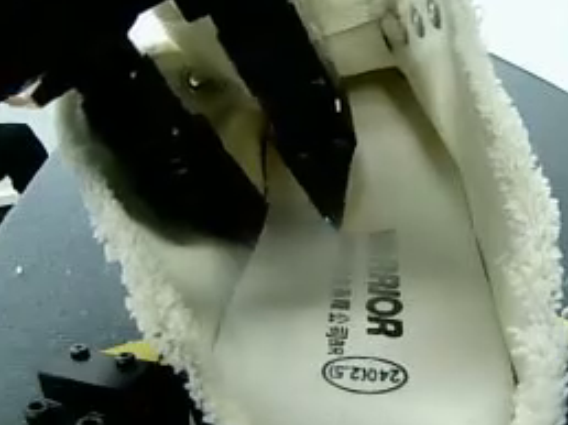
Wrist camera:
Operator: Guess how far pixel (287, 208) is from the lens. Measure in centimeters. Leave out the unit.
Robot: 15.8
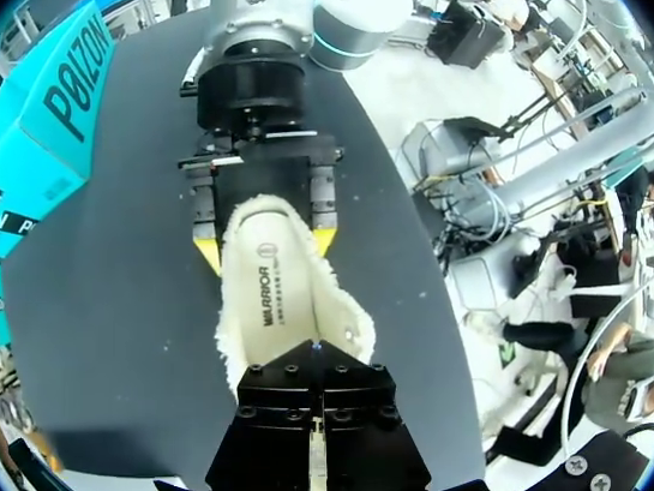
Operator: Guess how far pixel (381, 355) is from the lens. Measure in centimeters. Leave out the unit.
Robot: 24.2
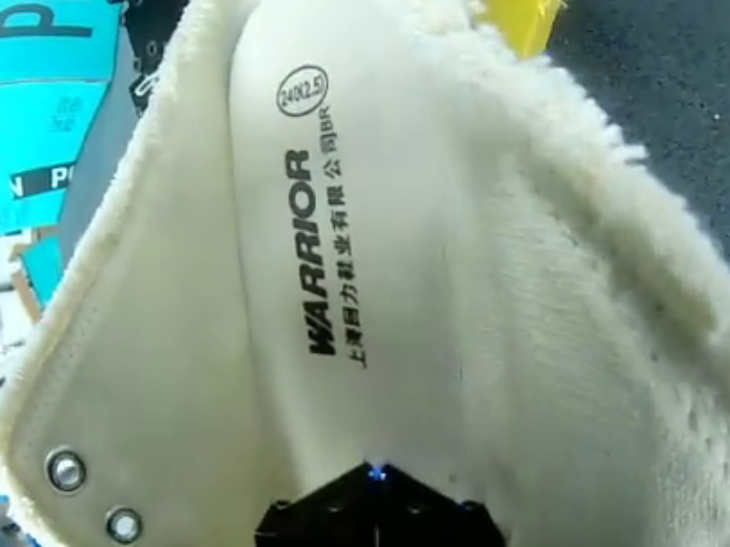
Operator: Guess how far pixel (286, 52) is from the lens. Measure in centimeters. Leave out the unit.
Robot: 8.4
